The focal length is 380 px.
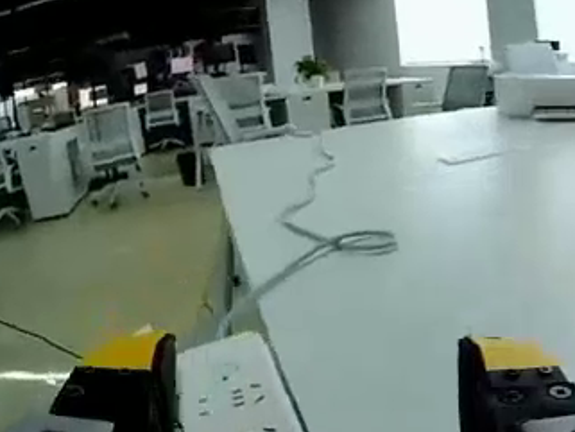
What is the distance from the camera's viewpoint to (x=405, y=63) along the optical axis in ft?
14.522

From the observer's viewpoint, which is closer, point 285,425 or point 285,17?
point 285,425

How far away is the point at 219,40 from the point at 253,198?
18.157 ft

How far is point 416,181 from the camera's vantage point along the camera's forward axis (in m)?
0.638

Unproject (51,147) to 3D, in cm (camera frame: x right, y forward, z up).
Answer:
(-212.9, 285.1, 53.1)

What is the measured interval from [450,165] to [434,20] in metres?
3.911

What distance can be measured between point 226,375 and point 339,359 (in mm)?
85

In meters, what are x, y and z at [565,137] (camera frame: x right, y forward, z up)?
(0.741, 0.790, 0.187)

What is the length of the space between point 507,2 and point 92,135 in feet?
13.416

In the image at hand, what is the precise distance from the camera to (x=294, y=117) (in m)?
3.251

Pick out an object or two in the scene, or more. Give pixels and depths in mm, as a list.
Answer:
- long white table (518,255): 355 mm
- white printer (550,88): 1007 mm

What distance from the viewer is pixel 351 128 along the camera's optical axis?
124.1cm

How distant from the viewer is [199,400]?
0.771ft

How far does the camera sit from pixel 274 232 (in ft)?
1.679

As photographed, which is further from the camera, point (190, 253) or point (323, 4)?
point (323, 4)

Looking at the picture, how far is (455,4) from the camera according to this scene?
3.268m

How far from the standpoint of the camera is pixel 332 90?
132.11 inches

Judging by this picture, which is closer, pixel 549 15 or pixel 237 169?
pixel 237 169
